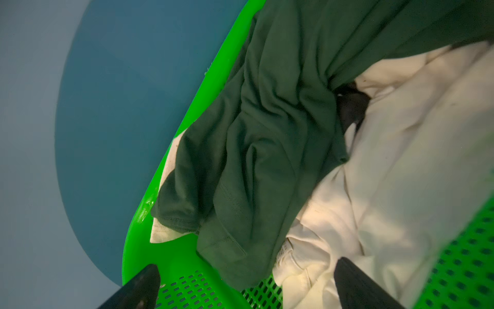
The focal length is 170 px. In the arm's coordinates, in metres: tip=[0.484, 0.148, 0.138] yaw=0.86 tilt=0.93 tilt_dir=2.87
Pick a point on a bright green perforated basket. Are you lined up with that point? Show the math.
Bright green perforated basket: at (194, 288)
Going straight down, the gripper lands at: (289, 245)
Gap right in the image ~ -0.123 m
Gap up in the image ~ -0.049 m
Image right, in the arm's axes = (cos(yaw), sin(yaw)) = (cos(0.86), sin(0.86)) = (0.652, 0.758)
Image up, in the arm's axes = (-sin(yaw), cos(yaw)) = (-0.758, 0.652)
Move = gap right * image right + gap up * image up = -0.123 * (0.652, 0.758) + (-0.049) * (-0.758, 0.652) = (-0.043, -0.125) m
Goal = tip + move = (0.484, 0.148) + (-0.043, -0.125) = (0.441, 0.023) m
Length of the move = sqrt((-0.043)**2 + (-0.125)**2) = 0.132 m
Lined up (within 0.02 m)? 0.132 >= 0.02, so no
